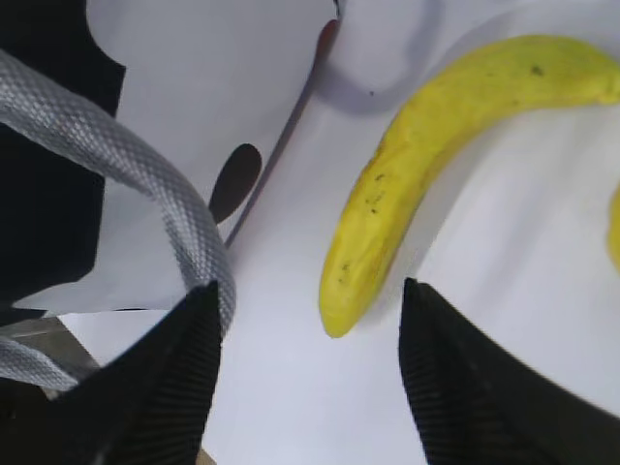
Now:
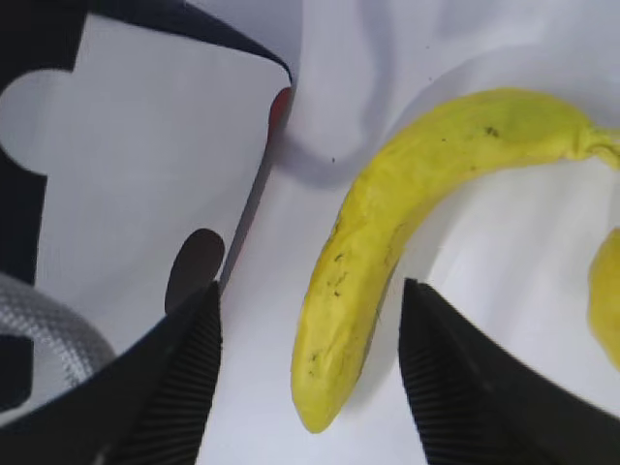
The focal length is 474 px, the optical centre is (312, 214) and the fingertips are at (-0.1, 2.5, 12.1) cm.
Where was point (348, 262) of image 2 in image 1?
[388, 182]
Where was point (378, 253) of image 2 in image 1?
[416, 176]
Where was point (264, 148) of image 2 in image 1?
[309, 74]
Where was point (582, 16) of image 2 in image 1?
out of view
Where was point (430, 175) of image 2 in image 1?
[475, 107]
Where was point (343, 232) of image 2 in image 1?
[386, 154]
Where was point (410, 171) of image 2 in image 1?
[456, 102]
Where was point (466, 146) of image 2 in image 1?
[511, 83]
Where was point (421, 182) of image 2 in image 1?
[466, 113]
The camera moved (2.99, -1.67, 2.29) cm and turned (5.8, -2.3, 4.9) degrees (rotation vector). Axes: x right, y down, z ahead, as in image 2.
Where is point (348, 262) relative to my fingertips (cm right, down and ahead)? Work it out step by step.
Match in image 1: (388, 182)
Lens distortion: small
With the camera's turn undone = (388, 182) rotated by (-5.8, 2.3, -4.9) degrees = (406, 223)
Parallax in x = 406 - 348 = 58 px
Pixels from centre = 406 - 312 = 94 px
Depth = (focal length * move right - pixels from centre * move ahead) / parallax = (474 * 2.99 - 94 * 2.29) / 58 = (1417.26 - 215.26) / 58 = 1202 / 58 = 20.7 cm
Right of the camera = (x - centre x) * depth / focal length = (348 - 312) * 20.7 / 474 = 1.6 cm
Down from the camera = (y - centre y) * depth / focal length = (262 - 214) * 20.7 / 474 = 2.1 cm
From the fingertips = (right, down, depth) - fingertips = (1.6, 2.1, 20.7) - (-0.1, 2.5, 12.1) = (1.7, -0.4, 8.6) cm
If I closed now, would that point be between the fingertips? no
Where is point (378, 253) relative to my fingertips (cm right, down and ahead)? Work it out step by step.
Match in image 1: (416, 176)
Lens distortion: small
With the camera's turn undone = (416, 176) rotated by (-5.8, 2.3, -4.9) degrees = (434, 214)
Parallax in x = 434 - 378 = 56 px
Pixels from centre = 434 - 312 = 122 px
Depth = (focal length * move right - pixels from centre * move ahead) / parallax = (474 * 2.99 - 122 * 2.29) / 56 = (1417.26 - 279.38) / 56 = 1137.88 / 56 = 20.3 cm
Right of the camera = (x - centre x) * depth / focal length = (378 - 312) * 20.3 / 474 = 2.8 cm
Down from the camera = (y - centre y) * depth / focal length = (253 - 214) * 20.3 / 474 = 1.7 cm
From the fingertips = (right, down, depth) - fingertips = (2.8, 1.7, 20.3) - (-0.1, 2.5, 12.1) = (2.9, -0.8, 8.2) cm
If I closed now, would that point be between the fingertips? no
